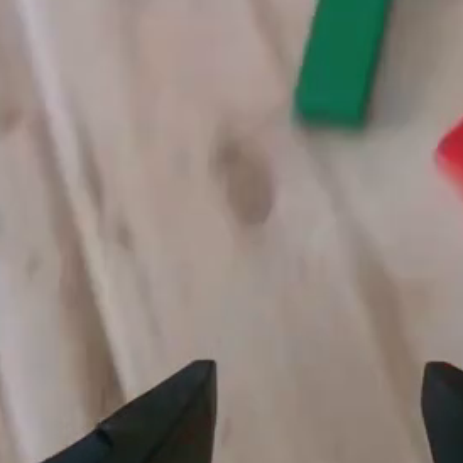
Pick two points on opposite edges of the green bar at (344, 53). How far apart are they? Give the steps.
Physical size ≈ 2.3 cm
Opposite edges: (307, 45), (376, 60)
Apparent size = sqrt((376 - 307)^2 + (60 - 45)^2) = 71 px
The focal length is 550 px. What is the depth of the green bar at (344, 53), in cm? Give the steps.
Depth = focal length * physical size / apparent size = 550 * 2.3 / 71 = 17.8 cm
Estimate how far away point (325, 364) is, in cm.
17.8
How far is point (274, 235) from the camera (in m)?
0.186
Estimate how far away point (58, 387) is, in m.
0.190
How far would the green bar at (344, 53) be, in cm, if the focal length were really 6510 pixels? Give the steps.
Depth = focal length * physical size / apparent size = 6510 * 2.3 / 71 = 210.9 cm
